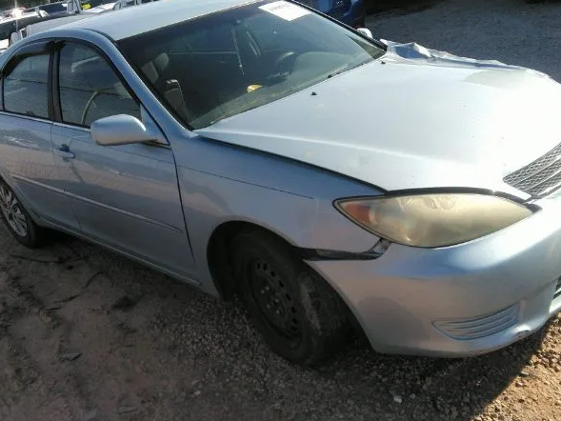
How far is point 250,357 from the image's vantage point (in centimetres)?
313

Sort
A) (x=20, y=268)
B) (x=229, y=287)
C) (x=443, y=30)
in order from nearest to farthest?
(x=229, y=287)
(x=20, y=268)
(x=443, y=30)

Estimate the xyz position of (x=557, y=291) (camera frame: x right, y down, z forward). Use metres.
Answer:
(1.09, 0.32, 2.44)

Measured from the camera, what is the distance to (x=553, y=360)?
2717 millimetres

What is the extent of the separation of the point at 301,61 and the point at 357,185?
142cm

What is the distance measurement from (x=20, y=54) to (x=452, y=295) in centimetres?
351

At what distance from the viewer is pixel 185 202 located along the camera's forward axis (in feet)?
9.59

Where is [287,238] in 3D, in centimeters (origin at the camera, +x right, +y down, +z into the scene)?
(3, 11, 249)

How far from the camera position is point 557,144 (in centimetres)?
259

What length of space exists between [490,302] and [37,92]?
3.15m

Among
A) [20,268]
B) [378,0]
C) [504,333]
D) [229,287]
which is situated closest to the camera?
[504,333]

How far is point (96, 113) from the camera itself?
11.4 feet

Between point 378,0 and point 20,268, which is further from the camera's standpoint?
point 378,0

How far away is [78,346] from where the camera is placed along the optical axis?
3524 mm

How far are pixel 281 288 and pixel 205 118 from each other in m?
0.93

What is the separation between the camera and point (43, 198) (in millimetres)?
4207

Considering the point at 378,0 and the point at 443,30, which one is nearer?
the point at 443,30

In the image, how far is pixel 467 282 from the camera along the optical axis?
7.24 feet

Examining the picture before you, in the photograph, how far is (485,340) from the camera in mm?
2333

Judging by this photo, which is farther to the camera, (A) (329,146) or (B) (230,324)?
(B) (230,324)

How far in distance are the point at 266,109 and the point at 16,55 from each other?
2.29m

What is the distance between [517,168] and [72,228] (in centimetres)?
286

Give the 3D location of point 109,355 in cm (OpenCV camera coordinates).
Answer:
(-95, 80, 338)
